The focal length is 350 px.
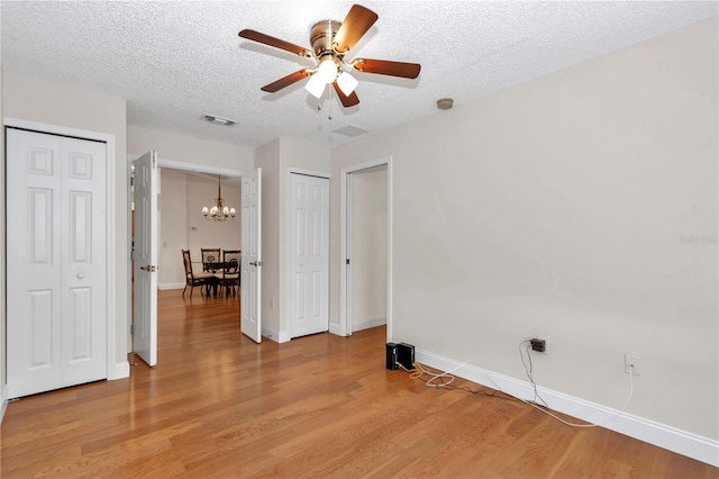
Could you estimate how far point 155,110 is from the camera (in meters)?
3.45

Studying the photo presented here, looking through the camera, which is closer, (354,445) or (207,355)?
(354,445)

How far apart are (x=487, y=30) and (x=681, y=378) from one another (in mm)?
2432

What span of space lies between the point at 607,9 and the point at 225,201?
9.40 m

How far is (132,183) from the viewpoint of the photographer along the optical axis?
383 centimetres

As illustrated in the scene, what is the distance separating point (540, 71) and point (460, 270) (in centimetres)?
175

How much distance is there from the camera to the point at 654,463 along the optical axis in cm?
201

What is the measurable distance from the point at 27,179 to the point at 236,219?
7.32m

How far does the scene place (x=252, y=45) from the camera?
7.11ft

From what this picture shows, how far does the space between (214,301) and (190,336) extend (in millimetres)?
2463

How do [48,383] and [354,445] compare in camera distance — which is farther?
[48,383]

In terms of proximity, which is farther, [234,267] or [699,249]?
[234,267]

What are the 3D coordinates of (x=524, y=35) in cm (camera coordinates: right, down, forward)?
(103, -127, 217)

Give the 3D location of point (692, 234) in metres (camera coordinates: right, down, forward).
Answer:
(2.01, -0.03, 2.10)

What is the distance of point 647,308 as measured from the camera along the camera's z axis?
2.25 metres

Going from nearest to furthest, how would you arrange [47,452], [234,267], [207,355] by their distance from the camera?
1. [47,452]
2. [207,355]
3. [234,267]

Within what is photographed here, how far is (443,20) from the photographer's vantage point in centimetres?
203

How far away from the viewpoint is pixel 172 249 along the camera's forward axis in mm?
8781

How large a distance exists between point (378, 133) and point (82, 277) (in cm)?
324

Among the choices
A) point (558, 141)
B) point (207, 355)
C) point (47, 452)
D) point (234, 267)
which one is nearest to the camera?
point (47, 452)

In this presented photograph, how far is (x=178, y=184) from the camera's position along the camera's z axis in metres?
8.88

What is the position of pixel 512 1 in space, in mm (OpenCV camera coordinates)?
(819, -1269, 1857)

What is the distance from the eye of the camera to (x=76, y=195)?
2979 mm
